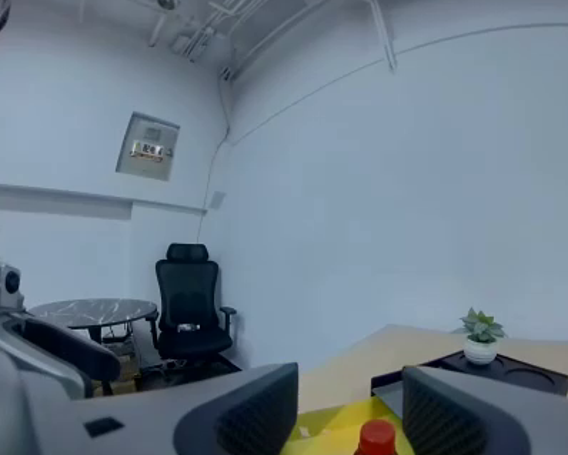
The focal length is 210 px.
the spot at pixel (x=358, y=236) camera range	95.2cm
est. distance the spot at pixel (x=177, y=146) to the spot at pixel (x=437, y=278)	235.7cm
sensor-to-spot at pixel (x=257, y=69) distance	211.2cm
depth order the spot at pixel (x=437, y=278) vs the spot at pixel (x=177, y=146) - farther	the spot at pixel (x=177, y=146)
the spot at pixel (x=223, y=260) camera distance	199.2cm
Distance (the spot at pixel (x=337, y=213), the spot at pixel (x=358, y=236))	17.8cm
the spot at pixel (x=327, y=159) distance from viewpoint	117.9cm
